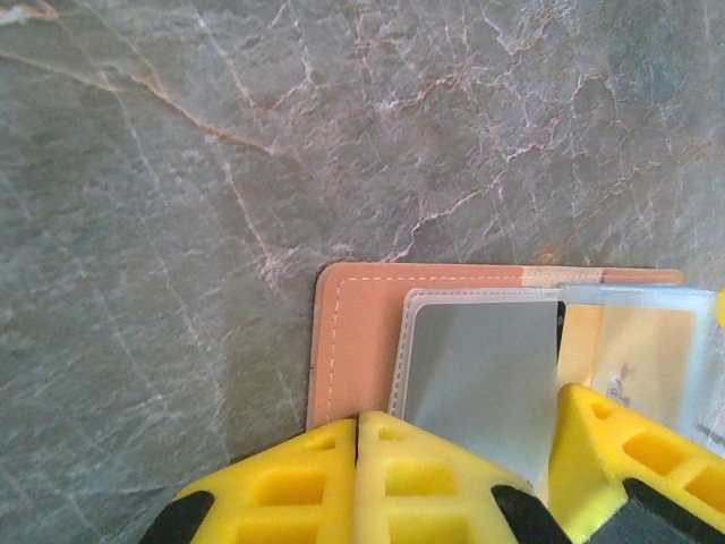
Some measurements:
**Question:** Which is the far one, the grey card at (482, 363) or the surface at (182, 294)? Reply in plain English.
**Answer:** The grey card at (482, 363) lies farther out.

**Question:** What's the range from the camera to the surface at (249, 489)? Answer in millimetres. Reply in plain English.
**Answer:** The camera is 65 mm from the surface at (249, 489).

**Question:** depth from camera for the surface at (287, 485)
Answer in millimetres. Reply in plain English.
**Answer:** Roughly 73 mm from the viewpoint.

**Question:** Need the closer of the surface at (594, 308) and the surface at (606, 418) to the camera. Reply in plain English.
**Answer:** The surface at (606, 418), I think.

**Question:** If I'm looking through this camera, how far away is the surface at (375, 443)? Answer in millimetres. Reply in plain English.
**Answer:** 76 mm from the camera.

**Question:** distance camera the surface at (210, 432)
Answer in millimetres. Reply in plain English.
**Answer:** About 79 mm from the camera.

